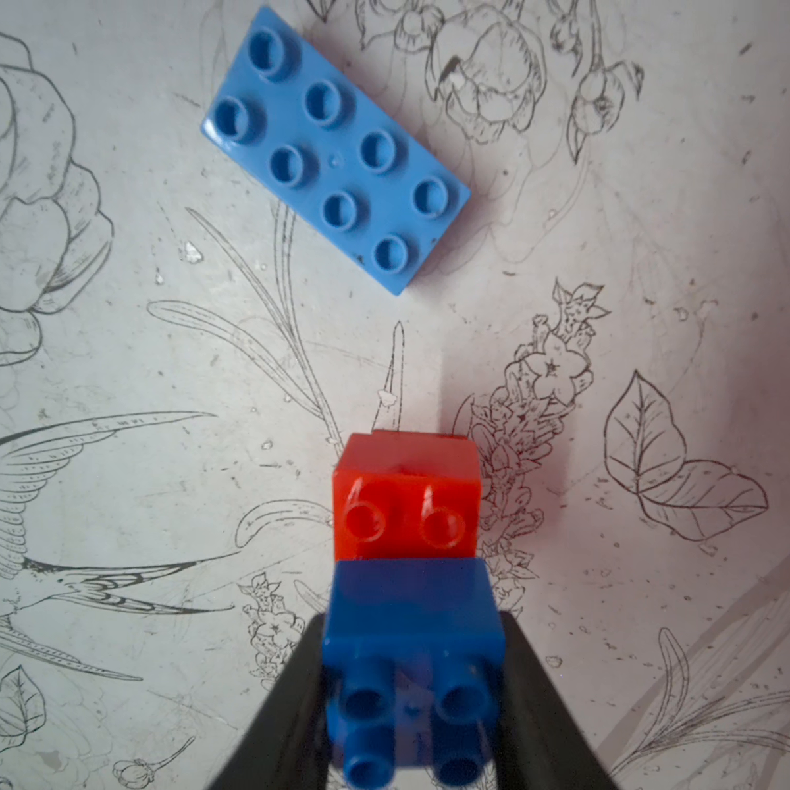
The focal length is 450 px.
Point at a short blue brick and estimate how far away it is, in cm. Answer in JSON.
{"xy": [297, 124], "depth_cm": 11.0}
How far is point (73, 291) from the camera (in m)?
0.15
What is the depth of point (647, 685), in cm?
17.7
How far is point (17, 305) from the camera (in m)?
0.15
